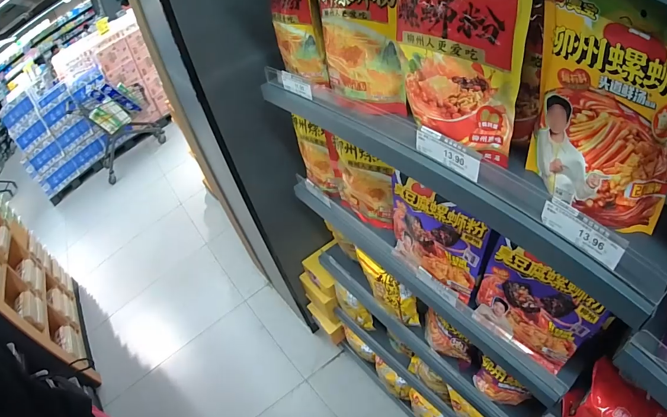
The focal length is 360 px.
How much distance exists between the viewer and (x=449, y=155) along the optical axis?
430 mm

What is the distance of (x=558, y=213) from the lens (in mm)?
324

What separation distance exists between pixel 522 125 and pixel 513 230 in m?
0.137

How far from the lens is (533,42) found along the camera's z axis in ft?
1.095

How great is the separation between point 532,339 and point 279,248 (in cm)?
94.0

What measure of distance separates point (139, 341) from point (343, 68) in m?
2.123

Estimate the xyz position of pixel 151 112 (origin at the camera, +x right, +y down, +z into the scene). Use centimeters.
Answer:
(-220.2, -121.3, 391.1)

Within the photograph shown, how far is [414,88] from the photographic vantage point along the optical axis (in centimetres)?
45.3

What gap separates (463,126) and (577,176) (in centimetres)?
14.9

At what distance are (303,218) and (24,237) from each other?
2.210 metres

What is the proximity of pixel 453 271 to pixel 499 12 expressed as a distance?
0.428 metres

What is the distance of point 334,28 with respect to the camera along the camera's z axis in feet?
1.695

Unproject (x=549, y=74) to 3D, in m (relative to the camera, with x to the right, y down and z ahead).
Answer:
(0.221, -0.147, 0.313)

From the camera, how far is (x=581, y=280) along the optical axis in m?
0.320

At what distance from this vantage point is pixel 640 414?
1.208 ft

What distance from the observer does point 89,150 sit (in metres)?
3.575

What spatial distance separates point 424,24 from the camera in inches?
14.87

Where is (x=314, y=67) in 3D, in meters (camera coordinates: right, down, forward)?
(-0.037, -0.261, 0.634)
